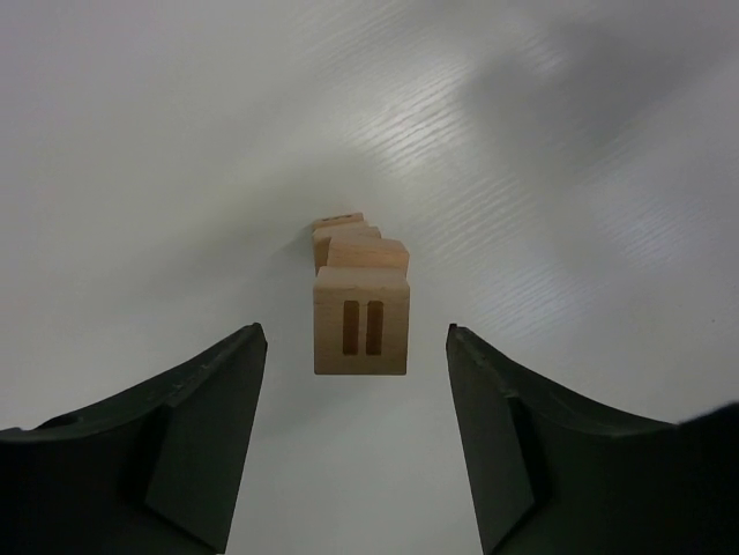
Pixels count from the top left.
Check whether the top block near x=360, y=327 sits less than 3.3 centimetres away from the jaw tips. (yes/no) yes
